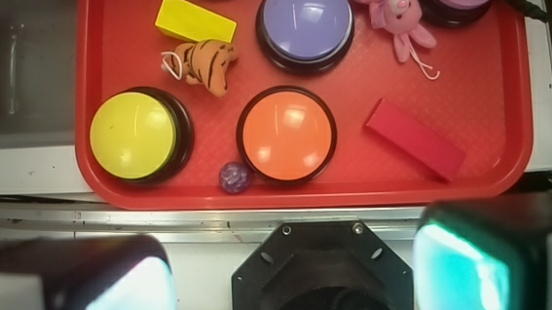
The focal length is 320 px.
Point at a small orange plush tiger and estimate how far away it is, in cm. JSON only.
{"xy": [206, 63], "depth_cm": 24.7}
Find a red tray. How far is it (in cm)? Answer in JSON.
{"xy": [487, 95], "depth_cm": 29.6}
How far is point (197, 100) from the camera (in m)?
0.287
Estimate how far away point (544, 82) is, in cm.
30.0
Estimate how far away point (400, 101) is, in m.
0.291
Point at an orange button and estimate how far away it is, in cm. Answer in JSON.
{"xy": [288, 134], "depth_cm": 25.6}
